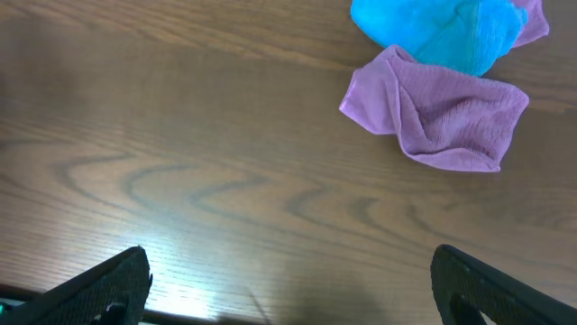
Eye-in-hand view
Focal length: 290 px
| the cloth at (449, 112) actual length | 9 inches |
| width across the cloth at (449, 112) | 5 inches |
